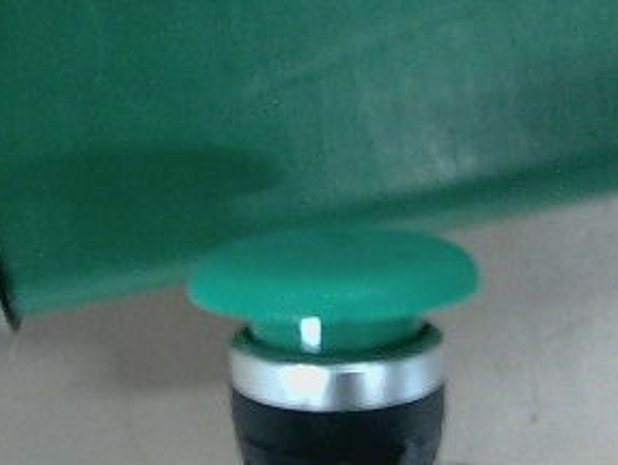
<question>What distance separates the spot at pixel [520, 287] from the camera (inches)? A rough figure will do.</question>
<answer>11 in.</answer>
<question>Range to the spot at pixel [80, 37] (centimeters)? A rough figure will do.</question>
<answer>17 cm.</answer>
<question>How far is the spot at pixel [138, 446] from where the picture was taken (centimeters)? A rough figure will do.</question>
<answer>26 cm.</answer>
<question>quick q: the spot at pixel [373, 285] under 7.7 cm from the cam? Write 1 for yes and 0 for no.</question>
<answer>0</answer>
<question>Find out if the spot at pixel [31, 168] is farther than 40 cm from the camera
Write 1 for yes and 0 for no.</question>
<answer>0</answer>
